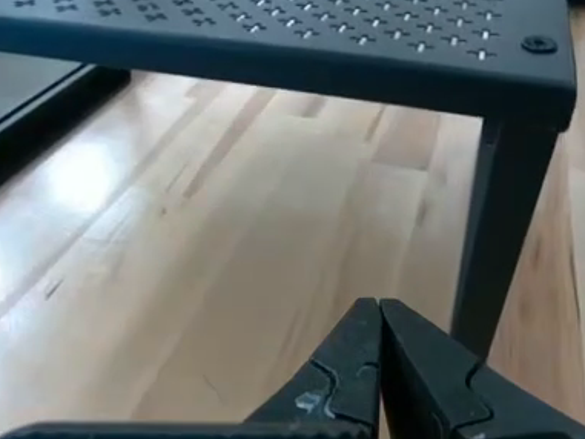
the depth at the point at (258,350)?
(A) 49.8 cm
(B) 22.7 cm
B
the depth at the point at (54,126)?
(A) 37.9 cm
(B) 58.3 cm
A
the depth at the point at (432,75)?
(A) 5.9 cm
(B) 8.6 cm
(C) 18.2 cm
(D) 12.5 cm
D
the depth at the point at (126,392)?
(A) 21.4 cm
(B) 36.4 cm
A
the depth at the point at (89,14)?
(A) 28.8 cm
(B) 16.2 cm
B
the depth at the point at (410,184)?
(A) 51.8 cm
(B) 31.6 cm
B
